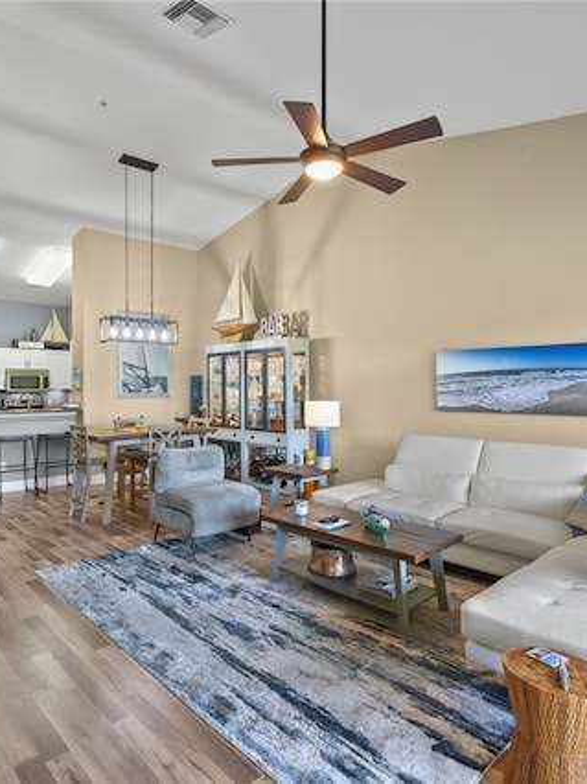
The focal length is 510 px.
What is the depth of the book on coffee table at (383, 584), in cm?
320.0
